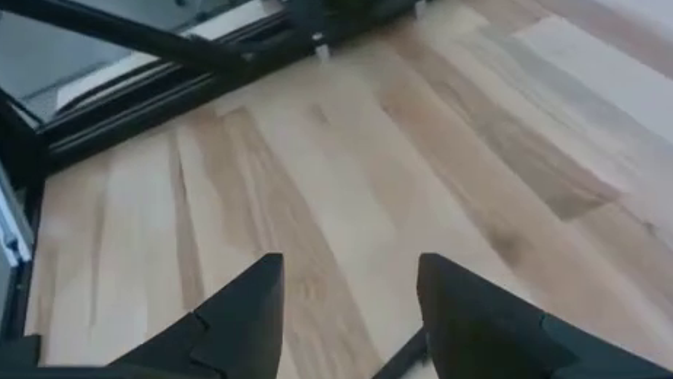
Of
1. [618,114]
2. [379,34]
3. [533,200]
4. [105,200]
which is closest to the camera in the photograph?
[533,200]

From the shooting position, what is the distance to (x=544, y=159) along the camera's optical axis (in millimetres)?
321

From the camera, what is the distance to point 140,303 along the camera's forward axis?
1.063 ft

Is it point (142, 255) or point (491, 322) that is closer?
point (491, 322)

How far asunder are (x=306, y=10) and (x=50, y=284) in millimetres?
348

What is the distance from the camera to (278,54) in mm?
472

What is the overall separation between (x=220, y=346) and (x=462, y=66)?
0.386m

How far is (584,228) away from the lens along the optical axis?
11.04 inches

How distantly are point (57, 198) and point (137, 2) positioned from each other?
9.384 feet

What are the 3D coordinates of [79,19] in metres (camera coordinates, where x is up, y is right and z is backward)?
(0.143, -0.216, -0.383)

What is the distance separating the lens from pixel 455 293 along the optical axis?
8.6 centimetres

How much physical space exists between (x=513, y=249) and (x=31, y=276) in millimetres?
367

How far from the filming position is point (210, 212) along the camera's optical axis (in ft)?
1.207

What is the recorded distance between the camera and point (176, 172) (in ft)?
1.350

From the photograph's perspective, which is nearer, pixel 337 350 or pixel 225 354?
pixel 225 354

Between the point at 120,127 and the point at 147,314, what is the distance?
0.736 feet

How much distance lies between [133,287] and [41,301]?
3.24 inches

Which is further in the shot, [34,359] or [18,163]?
[18,163]

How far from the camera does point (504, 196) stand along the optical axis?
309 millimetres

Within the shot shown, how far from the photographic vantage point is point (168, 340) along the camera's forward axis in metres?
0.064

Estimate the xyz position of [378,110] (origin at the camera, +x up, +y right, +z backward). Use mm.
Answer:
(66, 34, -398)

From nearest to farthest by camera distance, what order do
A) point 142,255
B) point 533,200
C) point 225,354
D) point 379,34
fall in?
point 225,354 → point 533,200 → point 142,255 → point 379,34

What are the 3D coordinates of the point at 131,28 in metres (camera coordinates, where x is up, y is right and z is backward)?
(0.141, -0.180, -0.404)
